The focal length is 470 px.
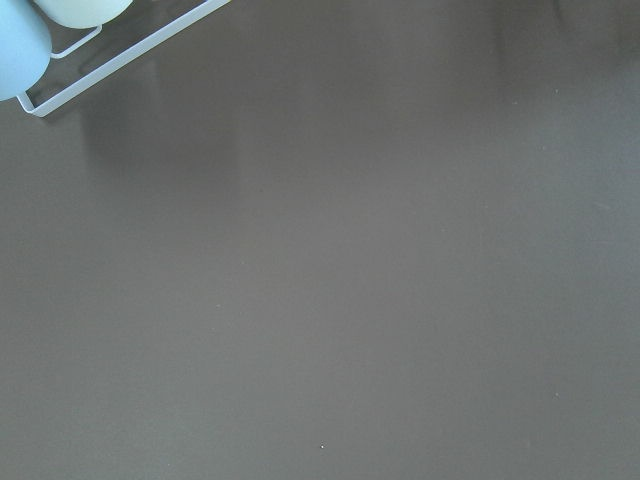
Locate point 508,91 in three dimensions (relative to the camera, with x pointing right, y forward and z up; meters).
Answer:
(0.140, 0.347, 0.113)

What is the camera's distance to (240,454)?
368mm

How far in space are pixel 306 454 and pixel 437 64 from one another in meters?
0.316

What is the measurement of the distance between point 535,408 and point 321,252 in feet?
0.661

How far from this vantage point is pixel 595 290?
1.143ft

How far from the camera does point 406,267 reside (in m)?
0.356

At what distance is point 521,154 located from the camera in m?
0.348

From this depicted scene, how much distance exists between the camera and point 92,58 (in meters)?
0.359

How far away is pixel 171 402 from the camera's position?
0.369 metres

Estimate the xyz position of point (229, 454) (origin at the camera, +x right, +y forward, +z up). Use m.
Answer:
(-0.072, 0.368, -0.168)

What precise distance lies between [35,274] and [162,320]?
0.357 ft

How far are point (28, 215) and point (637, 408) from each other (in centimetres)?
49.4

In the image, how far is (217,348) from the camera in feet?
1.199

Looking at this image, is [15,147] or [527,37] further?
[15,147]

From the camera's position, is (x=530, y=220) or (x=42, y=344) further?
(x=42, y=344)

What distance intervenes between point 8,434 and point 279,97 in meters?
0.349

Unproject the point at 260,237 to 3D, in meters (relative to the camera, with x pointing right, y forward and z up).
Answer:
(-0.046, 0.361, 0.004)

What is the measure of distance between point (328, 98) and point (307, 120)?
0.075 feet

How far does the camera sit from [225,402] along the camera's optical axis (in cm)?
36.7

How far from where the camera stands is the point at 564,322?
13.79 inches
